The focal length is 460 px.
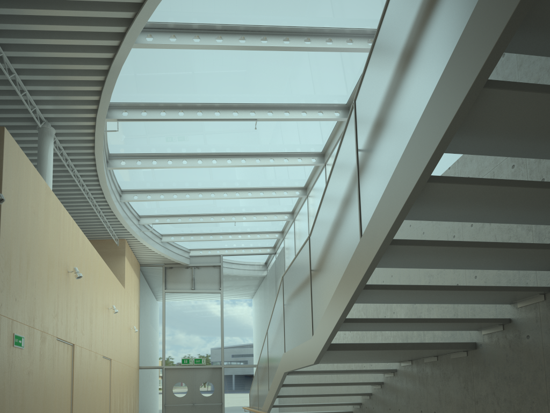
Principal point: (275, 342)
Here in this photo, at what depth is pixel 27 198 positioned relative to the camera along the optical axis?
5.62m

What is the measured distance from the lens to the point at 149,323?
50.9ft

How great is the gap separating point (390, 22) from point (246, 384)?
13.8 m

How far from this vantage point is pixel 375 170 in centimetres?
274

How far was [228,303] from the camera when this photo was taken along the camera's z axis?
16.0m

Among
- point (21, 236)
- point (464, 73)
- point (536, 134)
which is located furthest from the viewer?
point (21, 236)

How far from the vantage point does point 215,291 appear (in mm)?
15949

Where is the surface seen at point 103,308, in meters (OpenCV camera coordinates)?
(-3.71, -0.74, 9.90)

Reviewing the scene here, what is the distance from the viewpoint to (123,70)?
660 centimetres

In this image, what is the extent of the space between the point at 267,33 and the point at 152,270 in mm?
10593

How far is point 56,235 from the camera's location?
22.0 feet

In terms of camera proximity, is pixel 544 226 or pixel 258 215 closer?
pixel 544 226

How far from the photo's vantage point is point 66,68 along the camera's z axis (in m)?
5.77

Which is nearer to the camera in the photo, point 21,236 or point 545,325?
point 545,325

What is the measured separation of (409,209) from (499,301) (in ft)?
5.96

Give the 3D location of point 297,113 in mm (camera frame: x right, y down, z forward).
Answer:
(397, -3995, 7933)

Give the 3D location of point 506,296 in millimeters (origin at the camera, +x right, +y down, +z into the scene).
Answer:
(1790, -361, 3533)

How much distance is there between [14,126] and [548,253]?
24.8 feet

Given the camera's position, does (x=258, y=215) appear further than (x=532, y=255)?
Yes

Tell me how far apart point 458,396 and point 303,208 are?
835 cm

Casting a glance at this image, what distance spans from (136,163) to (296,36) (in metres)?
4.28

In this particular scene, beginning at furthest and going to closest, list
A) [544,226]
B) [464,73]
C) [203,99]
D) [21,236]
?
1. [203,99]
2. [21,236]
3. [544,226]
4. [464,73]

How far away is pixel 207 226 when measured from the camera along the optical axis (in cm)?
1373
